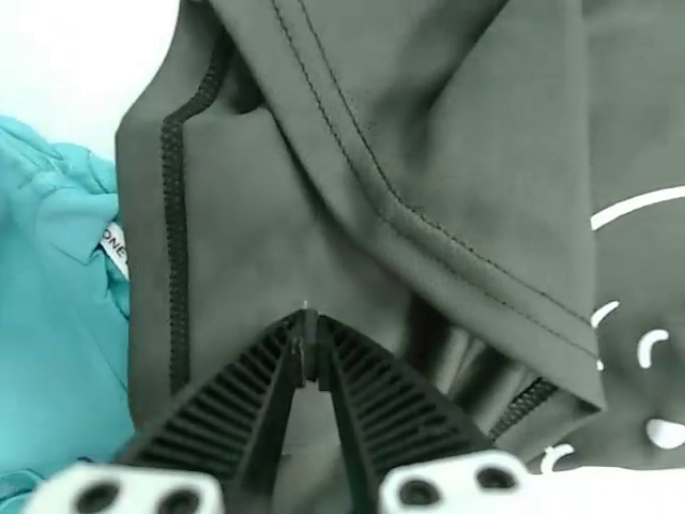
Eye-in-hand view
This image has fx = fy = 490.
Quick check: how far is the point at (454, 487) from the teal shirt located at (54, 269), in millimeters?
Approx. 136 millimetres
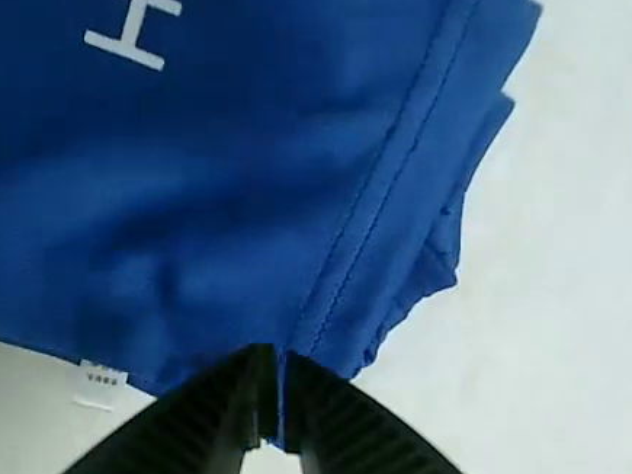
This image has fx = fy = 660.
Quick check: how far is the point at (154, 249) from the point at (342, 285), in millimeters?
Approx. 52 millimetres
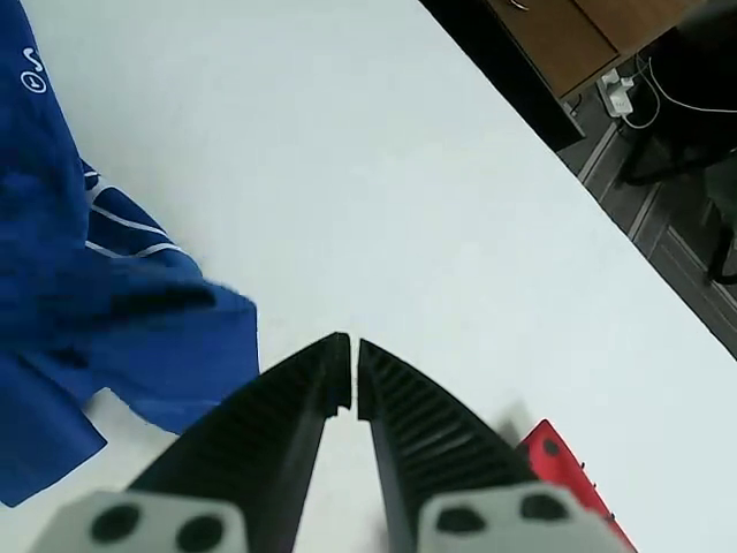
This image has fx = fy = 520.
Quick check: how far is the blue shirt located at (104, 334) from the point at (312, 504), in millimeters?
Approx. 145 millimetres
